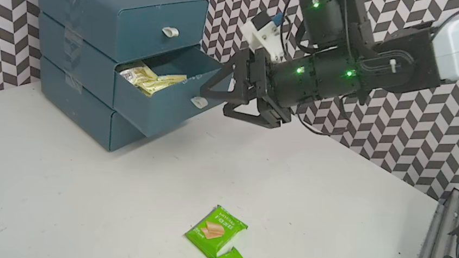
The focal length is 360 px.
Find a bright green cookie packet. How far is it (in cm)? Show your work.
Location: (216, 229)
Edges: (198, 247), (232, 216)
Size in the image = sqrt((232 - 198)**2 + (247 - 216)**2) = 46 px
Real size ~ 6.6 cm
Distance from the camera = focal length * real size / size in the image = 360 * 6.6 / 46 = 51.7 cm
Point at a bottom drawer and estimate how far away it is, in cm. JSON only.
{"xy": [104, 125], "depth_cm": 57.8}
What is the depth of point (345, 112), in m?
0.818
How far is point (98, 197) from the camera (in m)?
0.508
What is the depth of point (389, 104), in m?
0.759
